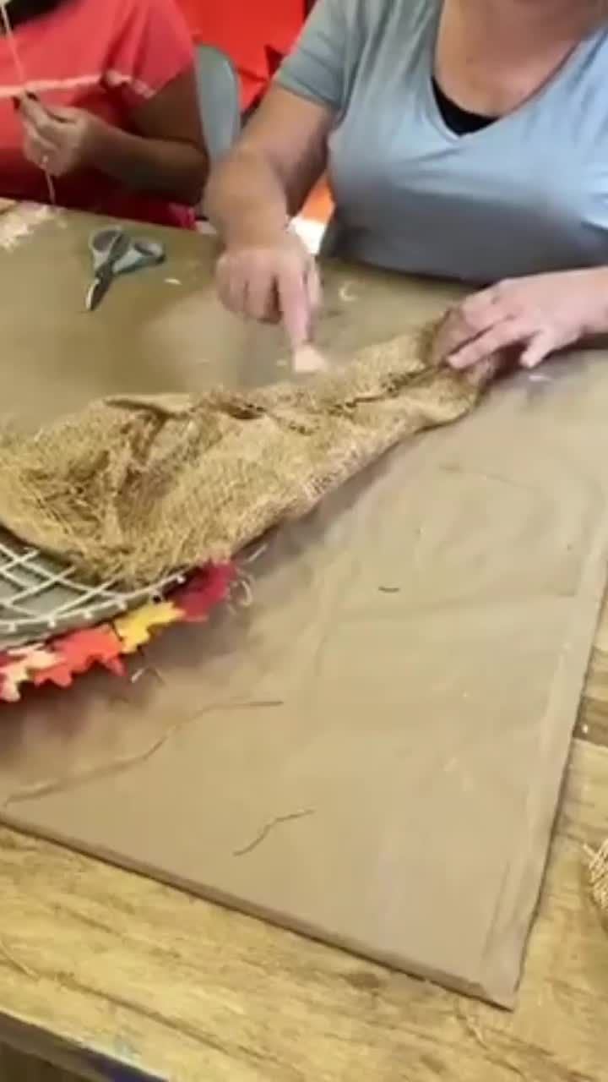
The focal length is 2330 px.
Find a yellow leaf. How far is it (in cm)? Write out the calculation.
Position in the image: (144, 625)
Edge pixels: (120, 638), (174, 606)
Span in the image = √((174 − 120)² + (638 − 606)²) = 63 px
True span ≈ 7.2 cm
Depth = focal length × true span ÷ span in the image = 2330 × 7.2 ÷ 63 = 266.3 cm
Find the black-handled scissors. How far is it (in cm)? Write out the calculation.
Position in the image: (118, 259)
Edge pixels: (85, 298), (145, 238)
Span in the image = √((145 − 85)² + (298 − 238)²) = 85 px
True span ≈ 12.3 cm
Depth = focal length × true span ÷ span in the image = 2330 × 12.3 ÷ 85 = 337.2 cm
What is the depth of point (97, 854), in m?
2.534
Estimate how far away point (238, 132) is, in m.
3.576
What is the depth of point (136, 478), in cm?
283.9
